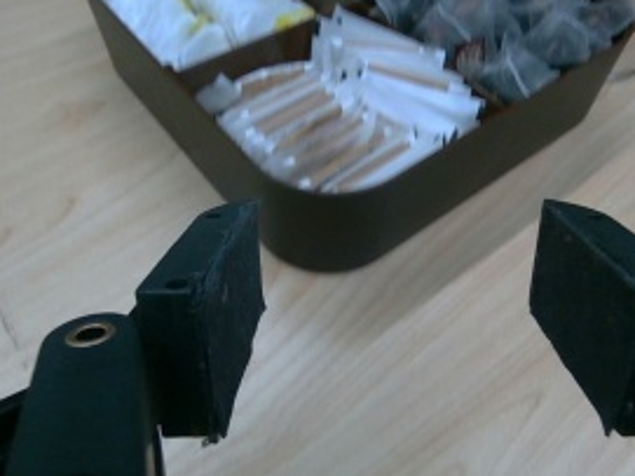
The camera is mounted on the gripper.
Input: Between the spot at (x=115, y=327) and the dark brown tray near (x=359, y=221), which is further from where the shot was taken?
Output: dark brown tray near (x=359, y=221)
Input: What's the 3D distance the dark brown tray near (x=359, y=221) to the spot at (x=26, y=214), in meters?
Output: 0.178
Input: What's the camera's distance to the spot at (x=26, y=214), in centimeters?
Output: 27.8
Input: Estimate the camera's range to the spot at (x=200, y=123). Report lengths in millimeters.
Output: 244
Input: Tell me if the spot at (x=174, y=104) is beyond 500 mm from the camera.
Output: no
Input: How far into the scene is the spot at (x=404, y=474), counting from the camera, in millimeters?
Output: 200
